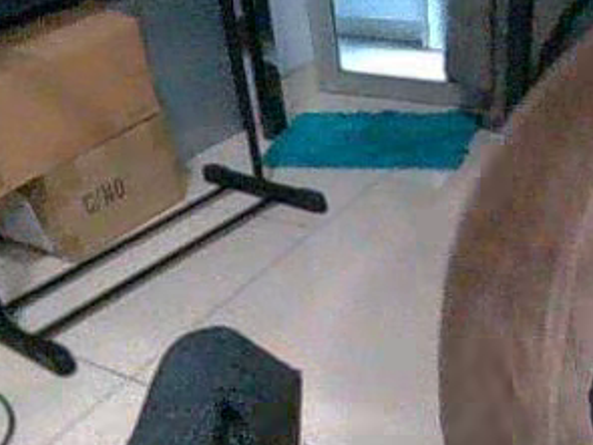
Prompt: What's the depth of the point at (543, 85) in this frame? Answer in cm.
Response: 51.6 cm.

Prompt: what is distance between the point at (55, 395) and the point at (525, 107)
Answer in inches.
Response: 39.9 in.

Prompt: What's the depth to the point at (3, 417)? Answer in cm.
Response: 128.2 cm.

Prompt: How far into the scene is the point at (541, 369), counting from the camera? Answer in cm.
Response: 43.0 cm.

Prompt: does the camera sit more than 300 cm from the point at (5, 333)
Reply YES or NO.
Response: NO.

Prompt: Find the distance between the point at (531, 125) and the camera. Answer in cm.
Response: 48.8 cm.

